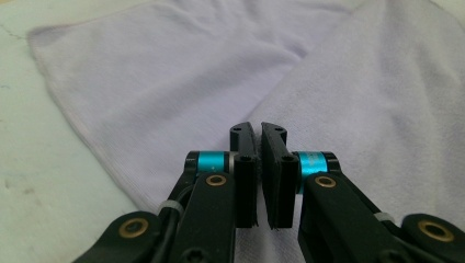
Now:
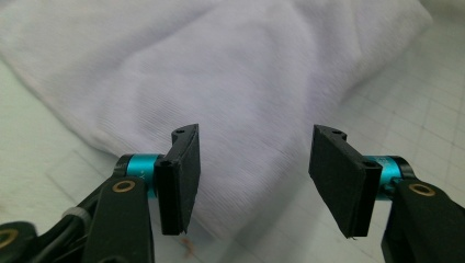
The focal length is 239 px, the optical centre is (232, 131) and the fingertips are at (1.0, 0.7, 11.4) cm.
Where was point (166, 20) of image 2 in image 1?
[216, 68]
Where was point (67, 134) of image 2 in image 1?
[116, 193]
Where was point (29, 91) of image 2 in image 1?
[79, 139]
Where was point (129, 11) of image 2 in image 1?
[179, 53]
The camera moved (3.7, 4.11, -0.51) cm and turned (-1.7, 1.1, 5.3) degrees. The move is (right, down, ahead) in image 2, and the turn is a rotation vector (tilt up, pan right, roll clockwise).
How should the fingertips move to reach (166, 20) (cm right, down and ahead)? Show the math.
Same point in image 1: (216, 68)
Lens distortion: small
Without the rotation = (216, 68) rotated by (1.7, -1.1, -5.3) degrees = (205, 62)
Parallax in y = 62 - 20 = 42 px
Pixels from centre = 62 - 131 = -69 px
Depth = (focal length × move down - pixels from centre × move ahead) / parallax = (239 × 4.11 - (-69) × (-0.51)) / 42 = (982.29 - 35.19) / 42 = 947.1 / 42 = 22.6 cm
Right of the camera ≈ -6.3 cm
Down from the camera ≈ -10.6 cm
From the fingertips = (right, down, depth) - fingertips = (-6.3, -10.6, 22.6) - (1.0, 0.7, 11.4) = (-7.3, -11.3, 11.2) cm
If I closed now, would that point be between the fingertips? no
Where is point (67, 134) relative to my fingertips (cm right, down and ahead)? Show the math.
Same point in image 1: (116, 193)
Lens distortion: small
Without the rotation = (116, 193) rotated by (1.7, -1.1, -5.3) degrees = (117, 197)
Parallax in y = 197 - 134 = 63 px
Pixels from centre = 197 - 131 = 66 px
Depth = (focal length × move down - pixels from centre × move ahead) / parallax = (239 × 4.11 - 66 × (-0.51)) / 63 = (982.29 - (-33.66)) / 63 = 1015.95 / 63 = 16.1 cm
Right of the camera = (x - centre x) × depth / focal length = (67 - 232) × 16.1 / 239 = -11.1 cm
Down from the camera = (y - centre y) × depth / focal length = (134 - 131) × 16.1 / 239 = 0.2 cm
From the fingertips = (right, down, depth) - fingertips = (-11.1, 0.2, 16.1) - (1.0, 0.7, 11.4) = (-12.1, -0.5, 4.7) cm
If I closed now, would that point be between the fingertips? no
